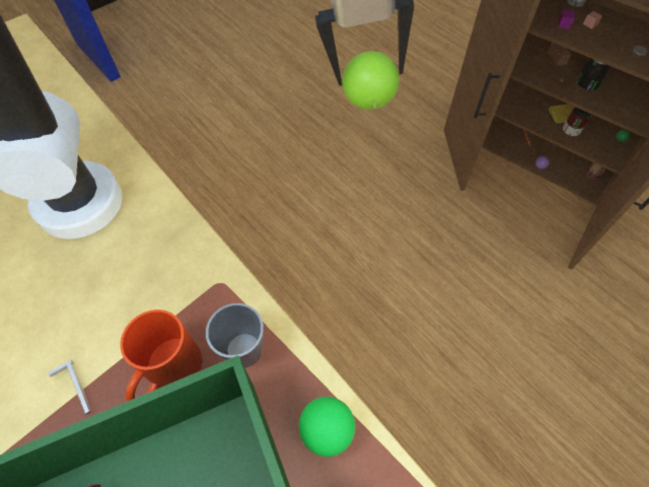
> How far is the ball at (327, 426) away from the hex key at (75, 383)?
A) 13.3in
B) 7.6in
A
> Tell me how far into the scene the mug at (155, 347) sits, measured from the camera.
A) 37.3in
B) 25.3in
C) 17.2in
B
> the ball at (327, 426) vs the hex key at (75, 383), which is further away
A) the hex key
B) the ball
A
